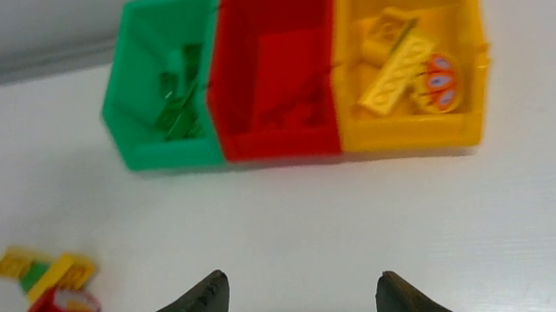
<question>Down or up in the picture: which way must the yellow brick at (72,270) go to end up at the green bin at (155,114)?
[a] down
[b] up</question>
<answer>b</answer>
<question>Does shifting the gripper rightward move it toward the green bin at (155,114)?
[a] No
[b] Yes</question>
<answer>a</answer>
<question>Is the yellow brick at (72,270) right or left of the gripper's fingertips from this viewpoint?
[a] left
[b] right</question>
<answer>a</answer>
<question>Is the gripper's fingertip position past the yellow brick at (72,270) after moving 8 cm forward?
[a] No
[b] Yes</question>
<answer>a</answer>
